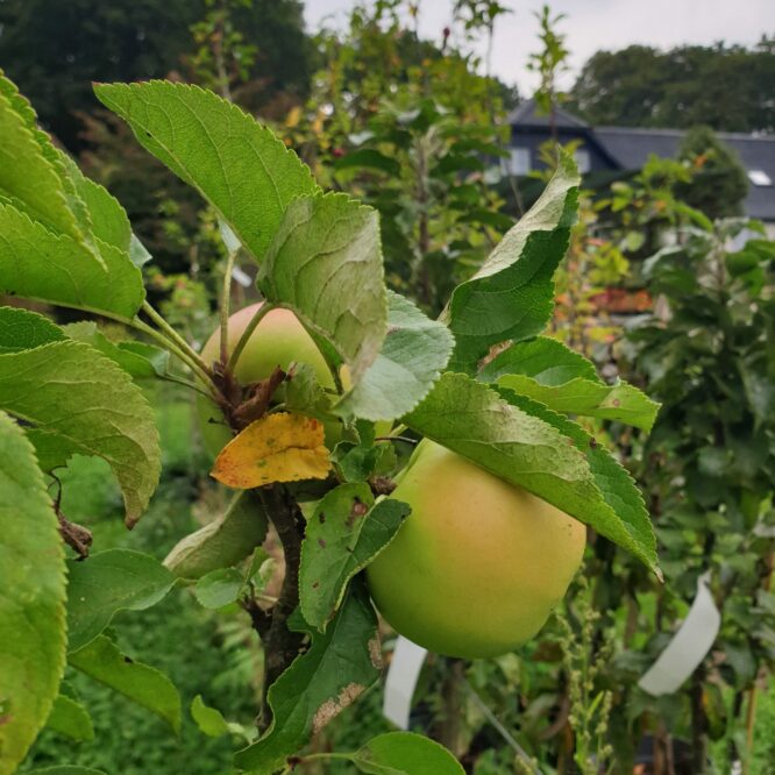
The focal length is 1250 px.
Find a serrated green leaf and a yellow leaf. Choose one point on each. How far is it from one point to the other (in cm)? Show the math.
Serrated green leaf: pixel (537, 457), depth ≈ 41.1 cm
Yellow leaf: pixel (274, 453), depth ≈ 42.0 cm
Gap in the image plane ≈ 8.7 cm
Depth gap = 42.0 - 41.1 = 0.9 cm
Total distance = √(gap in the image plane² + depth gap²) = √(8.7² + 0.9²) = 8.7 cm
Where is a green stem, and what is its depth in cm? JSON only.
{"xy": [227, 305], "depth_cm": 47.7}
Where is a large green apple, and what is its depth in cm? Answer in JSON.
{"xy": [471, 559], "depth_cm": 44.6}
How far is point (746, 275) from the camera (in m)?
1.109
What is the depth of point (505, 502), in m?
0.450
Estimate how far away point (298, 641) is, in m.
0.470
